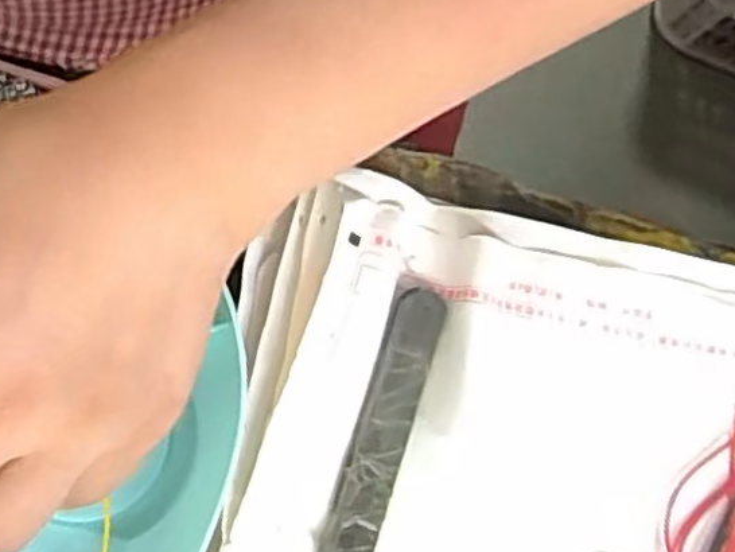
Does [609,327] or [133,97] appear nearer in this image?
[133,97]

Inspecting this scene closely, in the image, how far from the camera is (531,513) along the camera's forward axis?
30.6 cm

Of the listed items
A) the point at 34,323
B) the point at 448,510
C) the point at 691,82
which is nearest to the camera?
the point at 34,323

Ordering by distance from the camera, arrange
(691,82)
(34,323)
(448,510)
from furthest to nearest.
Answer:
(691,82), (448,510), (34,323)

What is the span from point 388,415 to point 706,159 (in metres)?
0.95

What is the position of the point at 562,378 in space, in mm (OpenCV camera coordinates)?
(63, 36, 317)

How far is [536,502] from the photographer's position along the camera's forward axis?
12.10 inches

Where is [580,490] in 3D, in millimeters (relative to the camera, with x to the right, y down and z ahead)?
(68, 72, 311)

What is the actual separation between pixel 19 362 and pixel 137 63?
0.238ft

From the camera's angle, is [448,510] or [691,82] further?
[691,82]

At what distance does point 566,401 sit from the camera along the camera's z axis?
0.32 metres

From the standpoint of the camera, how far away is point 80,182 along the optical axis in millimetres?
187

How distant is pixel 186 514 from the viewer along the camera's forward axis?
0.23 metres

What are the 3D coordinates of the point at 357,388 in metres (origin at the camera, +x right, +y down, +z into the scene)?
(-0.005, 0.038, 0.301)

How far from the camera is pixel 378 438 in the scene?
0.30m

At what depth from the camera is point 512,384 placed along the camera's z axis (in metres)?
0.31

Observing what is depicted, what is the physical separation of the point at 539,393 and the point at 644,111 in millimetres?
921

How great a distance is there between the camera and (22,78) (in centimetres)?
29.5

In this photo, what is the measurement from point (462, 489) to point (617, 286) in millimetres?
88

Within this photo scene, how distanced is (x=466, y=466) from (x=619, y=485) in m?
0.05

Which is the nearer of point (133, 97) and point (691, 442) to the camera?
point (133, 97)

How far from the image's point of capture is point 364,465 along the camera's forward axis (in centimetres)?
29.4

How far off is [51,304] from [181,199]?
0.04m
